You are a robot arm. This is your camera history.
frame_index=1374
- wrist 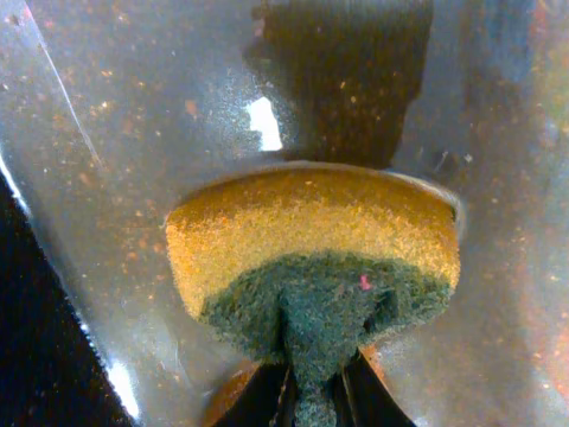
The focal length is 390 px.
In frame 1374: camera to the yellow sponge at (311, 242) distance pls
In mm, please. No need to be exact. 71 mm
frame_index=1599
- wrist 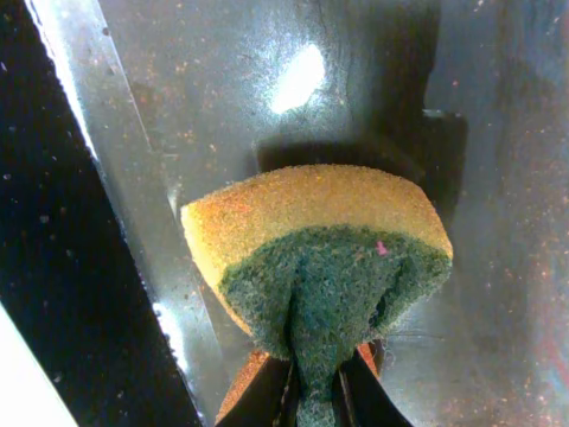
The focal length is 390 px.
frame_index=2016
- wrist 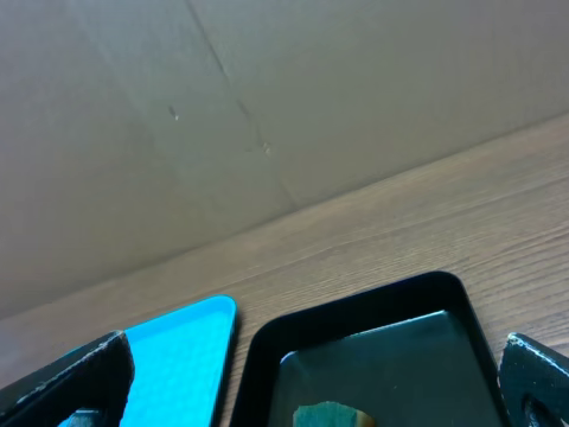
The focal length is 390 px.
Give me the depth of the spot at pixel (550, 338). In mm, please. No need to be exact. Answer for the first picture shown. 92 mm
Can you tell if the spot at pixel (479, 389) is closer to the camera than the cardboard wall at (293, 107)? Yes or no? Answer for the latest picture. yes
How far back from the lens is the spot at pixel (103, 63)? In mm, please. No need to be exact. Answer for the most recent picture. 586 mm
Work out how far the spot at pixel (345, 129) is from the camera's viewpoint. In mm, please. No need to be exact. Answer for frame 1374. 78 mm
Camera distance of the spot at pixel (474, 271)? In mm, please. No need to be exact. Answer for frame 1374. 87 mm
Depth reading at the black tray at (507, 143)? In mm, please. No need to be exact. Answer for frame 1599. 93 mm
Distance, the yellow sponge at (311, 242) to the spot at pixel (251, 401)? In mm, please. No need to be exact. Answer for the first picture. 28 mm
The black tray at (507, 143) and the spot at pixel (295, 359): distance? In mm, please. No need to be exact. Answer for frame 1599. 74 mm
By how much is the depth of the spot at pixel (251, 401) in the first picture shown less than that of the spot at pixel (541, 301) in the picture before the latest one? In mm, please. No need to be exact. 49 mm
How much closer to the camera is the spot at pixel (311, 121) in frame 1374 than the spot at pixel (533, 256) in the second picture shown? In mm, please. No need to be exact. 27 mm
